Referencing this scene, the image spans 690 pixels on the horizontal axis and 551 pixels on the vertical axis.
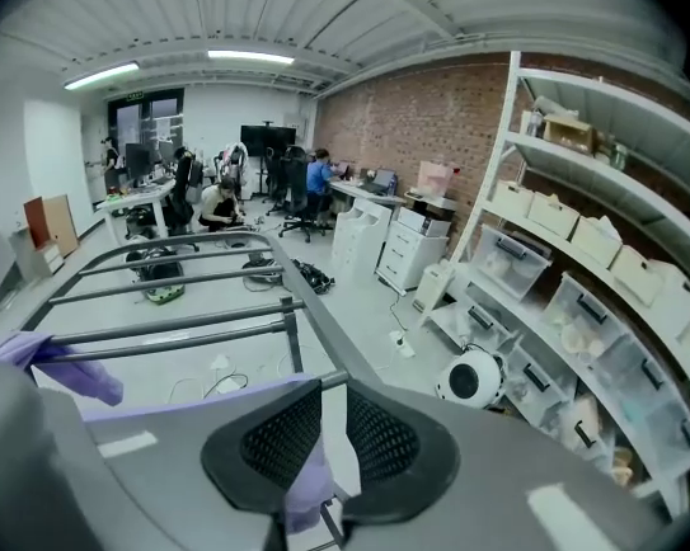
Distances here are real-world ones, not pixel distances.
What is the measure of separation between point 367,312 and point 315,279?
0.529 m

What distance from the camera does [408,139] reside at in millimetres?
2055

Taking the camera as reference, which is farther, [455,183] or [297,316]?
[455,183]

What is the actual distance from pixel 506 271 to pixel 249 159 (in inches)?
200.24

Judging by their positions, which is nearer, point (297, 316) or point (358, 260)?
point (297, 316)

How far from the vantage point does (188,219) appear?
1663mm

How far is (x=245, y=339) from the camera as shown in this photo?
108.1 centimetres

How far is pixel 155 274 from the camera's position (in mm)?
1001

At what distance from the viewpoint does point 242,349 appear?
3.321ft

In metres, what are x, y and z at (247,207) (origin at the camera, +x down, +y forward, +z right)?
(-1.413, 3.542, -1.970)

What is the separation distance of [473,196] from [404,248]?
831 millimetres

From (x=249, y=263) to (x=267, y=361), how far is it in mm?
998

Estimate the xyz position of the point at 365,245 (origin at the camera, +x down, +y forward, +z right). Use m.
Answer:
(-0.280, 1.790, 0.191)

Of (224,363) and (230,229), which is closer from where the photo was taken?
(224,363)

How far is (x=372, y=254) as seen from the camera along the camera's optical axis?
191.2 cm

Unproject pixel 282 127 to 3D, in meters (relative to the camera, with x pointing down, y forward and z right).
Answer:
(-3.376, 3.651, -1.346)

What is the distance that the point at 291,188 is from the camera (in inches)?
86.20

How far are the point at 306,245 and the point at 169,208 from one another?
1687mm

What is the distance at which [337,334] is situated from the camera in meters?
0.174

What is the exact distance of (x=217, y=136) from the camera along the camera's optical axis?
10.551 ft

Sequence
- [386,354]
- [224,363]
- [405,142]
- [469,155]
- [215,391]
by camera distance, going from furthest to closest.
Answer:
[405,142] → [469,155] → [386,354] → [224,363] → [215,391]

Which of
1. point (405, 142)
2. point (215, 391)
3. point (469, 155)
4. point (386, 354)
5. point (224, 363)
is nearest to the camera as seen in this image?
point (215, 391)

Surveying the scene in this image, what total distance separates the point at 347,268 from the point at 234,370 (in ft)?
4.429
